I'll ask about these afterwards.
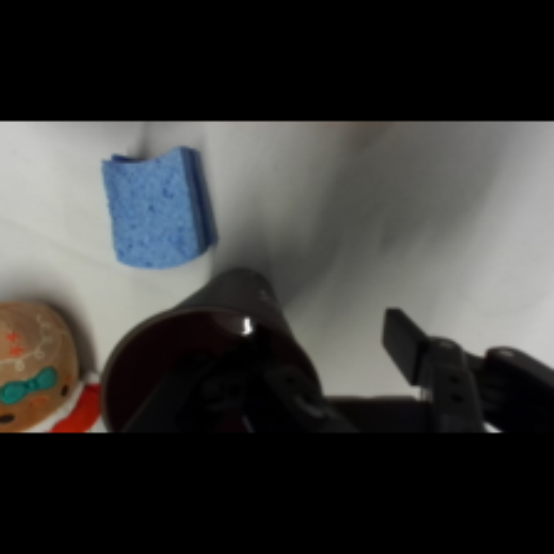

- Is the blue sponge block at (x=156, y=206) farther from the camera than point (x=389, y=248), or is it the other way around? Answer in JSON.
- {"estimate": "point (x=389, y=248)"}
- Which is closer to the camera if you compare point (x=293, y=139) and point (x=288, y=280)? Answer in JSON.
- {"estimate": "point (x=293, y=139)"}
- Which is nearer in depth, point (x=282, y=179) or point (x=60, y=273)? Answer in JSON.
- {"estimate": "point (x=282, y=179)"}
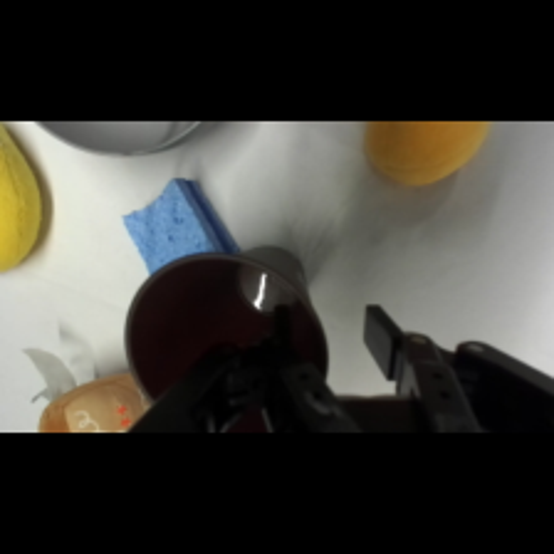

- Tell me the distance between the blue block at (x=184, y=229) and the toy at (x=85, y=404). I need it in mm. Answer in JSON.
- {"estimate_mm": 163}
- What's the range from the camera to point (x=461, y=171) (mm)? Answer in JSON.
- {"estimate_mm": 212}
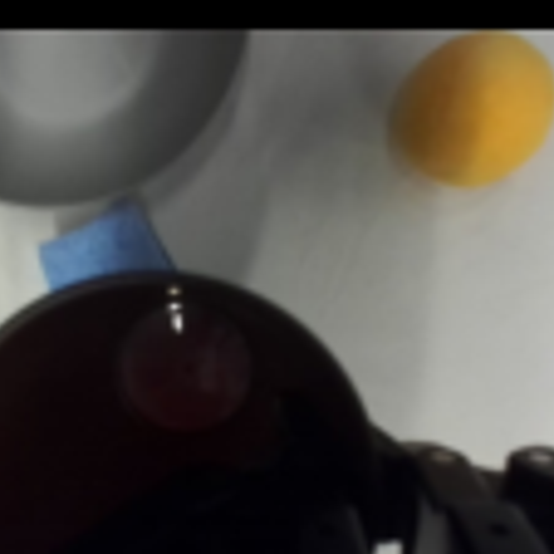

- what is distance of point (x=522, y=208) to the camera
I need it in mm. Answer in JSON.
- {"estimate_mm": 337}
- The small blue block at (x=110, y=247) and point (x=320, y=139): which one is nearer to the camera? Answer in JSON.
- {"estimate": "small blue block at (x=110, y=247)"}
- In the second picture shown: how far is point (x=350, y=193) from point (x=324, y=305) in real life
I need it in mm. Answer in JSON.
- {"estimate_mm": 92}
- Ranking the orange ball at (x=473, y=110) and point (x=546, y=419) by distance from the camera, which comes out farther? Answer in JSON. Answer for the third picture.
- {"estimate": "point (x=546, y=419)"}
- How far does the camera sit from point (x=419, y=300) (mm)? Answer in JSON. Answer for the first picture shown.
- {"estimate_mm": 242}
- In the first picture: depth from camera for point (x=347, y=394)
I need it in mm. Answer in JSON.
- {"estimate_mm": 275}
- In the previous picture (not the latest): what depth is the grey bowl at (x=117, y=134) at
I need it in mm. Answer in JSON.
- {"estimate_mm": 220}
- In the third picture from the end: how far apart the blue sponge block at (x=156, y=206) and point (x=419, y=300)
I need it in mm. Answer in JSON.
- {"estimate_mm": 208}
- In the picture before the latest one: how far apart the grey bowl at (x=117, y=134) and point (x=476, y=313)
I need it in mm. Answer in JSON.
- {"estimate_mm": 304}
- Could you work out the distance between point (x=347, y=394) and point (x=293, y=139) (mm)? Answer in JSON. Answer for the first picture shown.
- {"estimate_mm": 221}
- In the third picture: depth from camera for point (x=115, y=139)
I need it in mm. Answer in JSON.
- {"estimate_mm": 305}
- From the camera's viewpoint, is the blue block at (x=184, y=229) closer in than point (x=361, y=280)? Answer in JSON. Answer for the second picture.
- {"estimate": true}
